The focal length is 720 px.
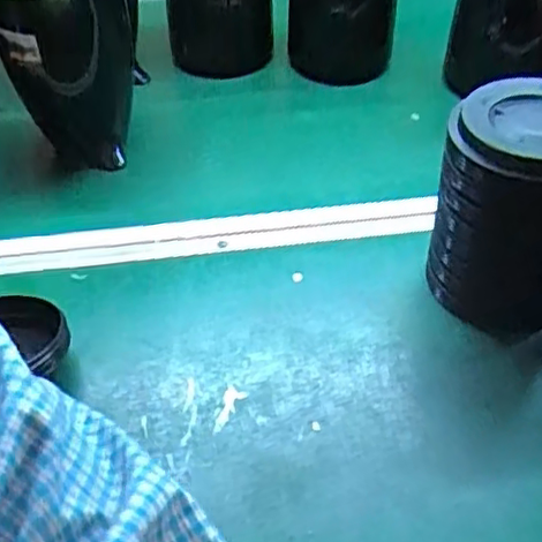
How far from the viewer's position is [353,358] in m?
0.57

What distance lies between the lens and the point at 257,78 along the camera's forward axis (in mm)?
882

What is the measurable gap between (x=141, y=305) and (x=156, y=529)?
15.86 inches

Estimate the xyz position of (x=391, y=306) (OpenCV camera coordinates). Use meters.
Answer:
(0.104, 0.030, 0.618)

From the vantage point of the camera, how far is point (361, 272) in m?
0.65

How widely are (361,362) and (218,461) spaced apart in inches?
5.52

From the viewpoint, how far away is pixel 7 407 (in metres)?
0.22

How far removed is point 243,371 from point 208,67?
0.54 meters

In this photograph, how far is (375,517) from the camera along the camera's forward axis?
474mm

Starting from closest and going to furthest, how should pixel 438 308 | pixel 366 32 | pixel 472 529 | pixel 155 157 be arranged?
pixel 472 529, pixel 438 308, pixel 155 157, pixel 366 32

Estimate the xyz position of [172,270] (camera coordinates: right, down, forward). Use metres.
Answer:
(-0.088, 0.000, 0.647)

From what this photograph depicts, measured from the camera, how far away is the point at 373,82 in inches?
35.91

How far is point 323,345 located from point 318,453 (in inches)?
3.92

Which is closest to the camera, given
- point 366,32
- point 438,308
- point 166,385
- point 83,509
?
point 83,509

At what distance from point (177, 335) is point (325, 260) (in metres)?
0.16

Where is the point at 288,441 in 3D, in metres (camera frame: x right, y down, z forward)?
(0.013, 0.124, 0.519)

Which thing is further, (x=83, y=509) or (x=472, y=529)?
(x=472, y=529)

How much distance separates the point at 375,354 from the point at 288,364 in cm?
7.1

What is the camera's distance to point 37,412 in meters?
0.22

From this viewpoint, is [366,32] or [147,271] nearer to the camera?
[147,271]

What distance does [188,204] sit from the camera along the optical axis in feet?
2.68

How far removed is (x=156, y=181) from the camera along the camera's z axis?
788 mm

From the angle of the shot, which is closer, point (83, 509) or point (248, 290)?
point (83, 509)
